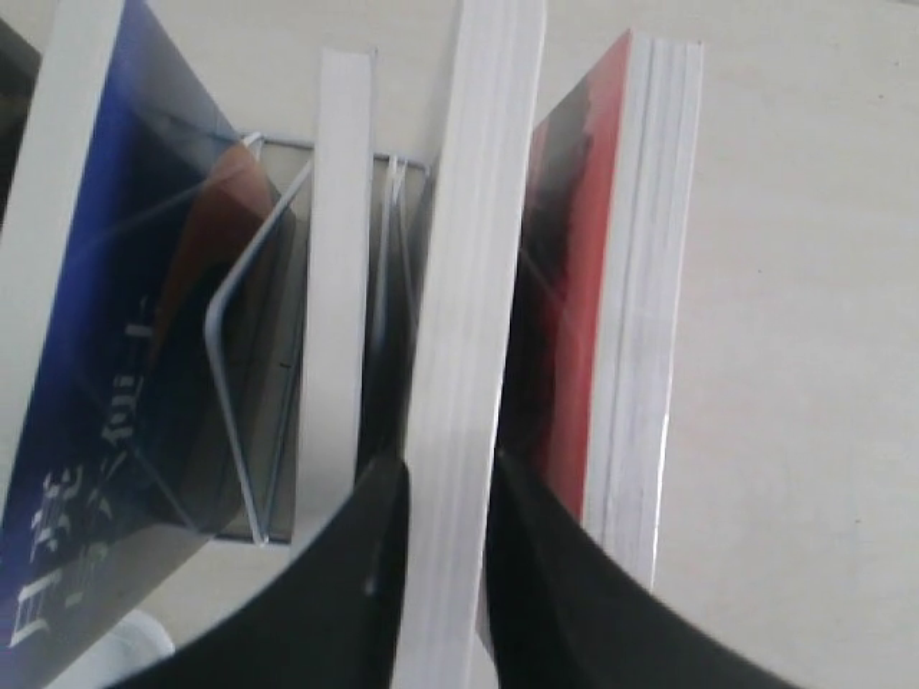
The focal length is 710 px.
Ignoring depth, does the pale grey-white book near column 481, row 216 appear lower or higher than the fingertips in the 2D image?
In the 2D image, the pale grey-white book near column 481, row 216 appears higher than the fingertips.
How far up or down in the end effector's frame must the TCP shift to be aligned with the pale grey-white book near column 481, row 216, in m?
In the gripper's frame, the vertical correction needed to align with the pale grey-white book near column 481, row 216 is 0.04 meters up.
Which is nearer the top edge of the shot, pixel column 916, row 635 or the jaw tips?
The jaw tips are nearer the top of the shot than pixel column 916, row 635.
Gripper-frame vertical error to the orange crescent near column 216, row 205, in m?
The gripper's vertical error to the orange crescent near column 216, row 205, expressed in its own frame, is 0.03 meters up.
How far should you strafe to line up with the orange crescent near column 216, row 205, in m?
Roughly 0.07 meters left for the orange crescent near column 216, row 205.
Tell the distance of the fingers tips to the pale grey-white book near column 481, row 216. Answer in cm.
Around 5 centimeters, I'd say.
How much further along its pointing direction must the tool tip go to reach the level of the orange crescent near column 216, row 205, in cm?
The orange crescent near column 216, row 205 is 11 centimeters ahead.
